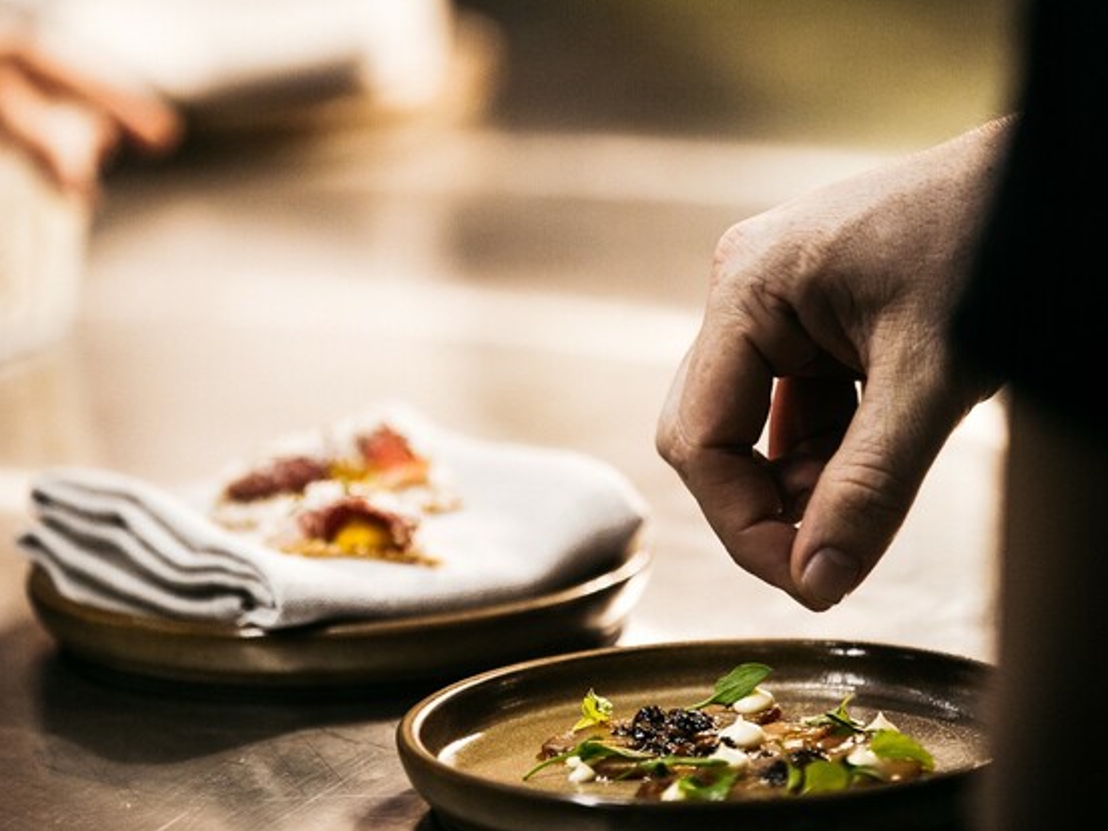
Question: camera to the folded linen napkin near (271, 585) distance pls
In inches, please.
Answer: About 39.9 in

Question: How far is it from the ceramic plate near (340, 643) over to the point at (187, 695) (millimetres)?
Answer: About 66 mm

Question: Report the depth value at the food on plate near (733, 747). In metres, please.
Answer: About 0.923 m

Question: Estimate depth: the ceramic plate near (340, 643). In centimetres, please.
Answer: About 102.7 cm

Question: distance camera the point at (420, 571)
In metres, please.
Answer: About 1.041 m

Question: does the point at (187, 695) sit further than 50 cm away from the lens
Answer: Yep

